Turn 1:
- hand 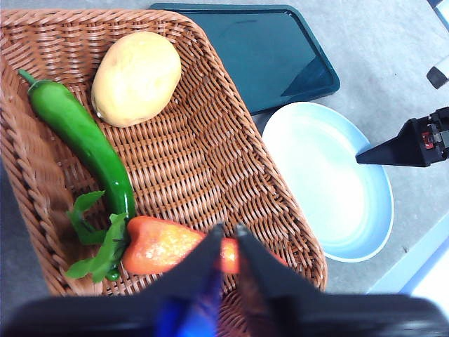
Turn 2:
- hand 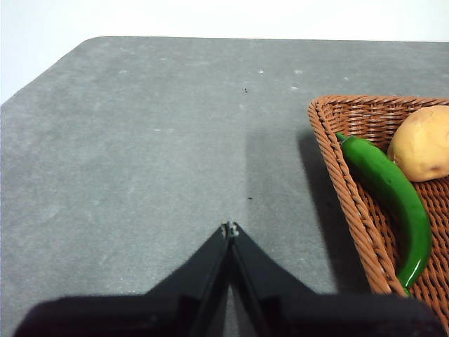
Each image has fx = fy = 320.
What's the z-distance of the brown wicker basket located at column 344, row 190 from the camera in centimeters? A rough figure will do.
22
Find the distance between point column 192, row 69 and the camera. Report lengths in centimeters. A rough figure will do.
56
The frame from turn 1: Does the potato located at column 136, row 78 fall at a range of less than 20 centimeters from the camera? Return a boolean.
False
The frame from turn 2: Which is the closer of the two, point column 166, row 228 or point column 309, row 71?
point column 166, row 228
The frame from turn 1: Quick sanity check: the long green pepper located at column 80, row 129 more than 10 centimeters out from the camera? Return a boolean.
True
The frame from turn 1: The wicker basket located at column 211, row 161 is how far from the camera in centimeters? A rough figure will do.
32
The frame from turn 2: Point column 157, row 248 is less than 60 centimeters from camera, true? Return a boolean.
True
